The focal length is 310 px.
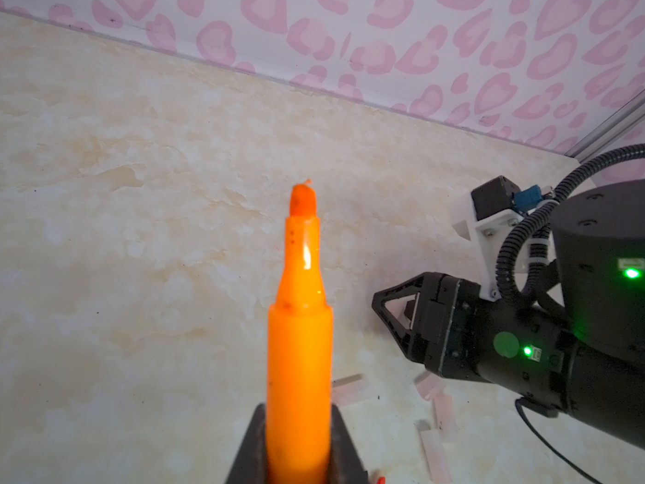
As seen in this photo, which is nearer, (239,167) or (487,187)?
(487,187)

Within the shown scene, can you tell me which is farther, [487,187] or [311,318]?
[487,187]

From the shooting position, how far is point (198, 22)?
1.410 feet

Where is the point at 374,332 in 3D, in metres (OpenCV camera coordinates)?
(0.050, 0.085, 0.317)

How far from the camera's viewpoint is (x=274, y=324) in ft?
0.221

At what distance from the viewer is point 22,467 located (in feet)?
0.567

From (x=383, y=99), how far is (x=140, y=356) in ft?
1.764

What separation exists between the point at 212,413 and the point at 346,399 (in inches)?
4.35

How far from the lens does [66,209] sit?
25.9 centimetres

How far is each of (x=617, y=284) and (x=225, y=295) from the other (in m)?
0.254

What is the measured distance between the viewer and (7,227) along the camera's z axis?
23.4cm

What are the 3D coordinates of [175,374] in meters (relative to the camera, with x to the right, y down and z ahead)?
(-0.115, 0.096, 0.230)

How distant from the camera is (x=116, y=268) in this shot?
0.251 metres

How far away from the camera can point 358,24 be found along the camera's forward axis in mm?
473

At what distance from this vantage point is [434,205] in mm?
460

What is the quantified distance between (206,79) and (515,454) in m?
0.538

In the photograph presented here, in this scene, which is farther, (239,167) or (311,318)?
(239,167)

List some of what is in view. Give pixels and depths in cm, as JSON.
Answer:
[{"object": "orange pen", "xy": [299, 333], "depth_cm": 6.6}]
